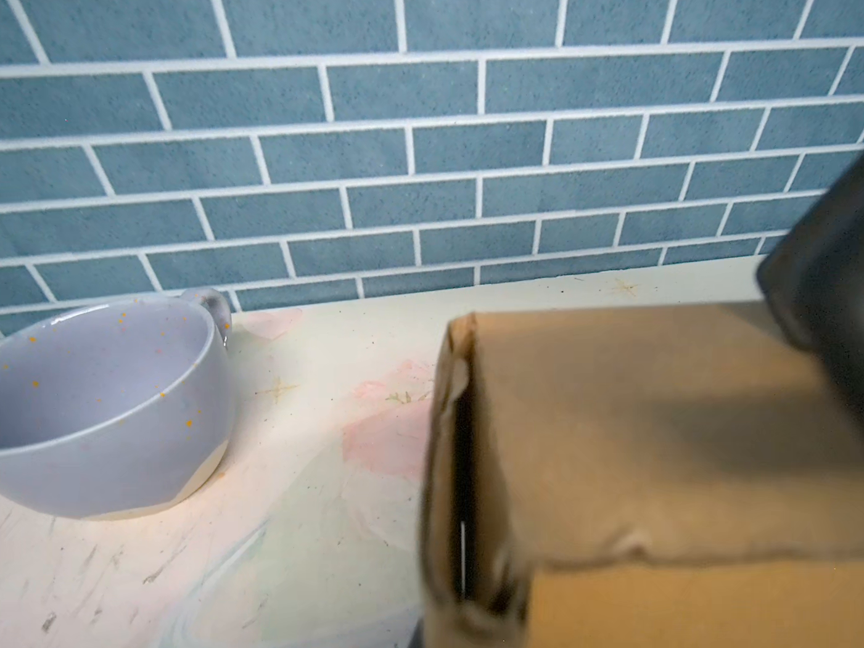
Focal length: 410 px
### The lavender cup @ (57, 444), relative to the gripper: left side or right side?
left

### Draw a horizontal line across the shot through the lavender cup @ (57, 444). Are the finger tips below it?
yes

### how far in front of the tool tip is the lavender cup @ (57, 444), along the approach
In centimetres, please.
7.9

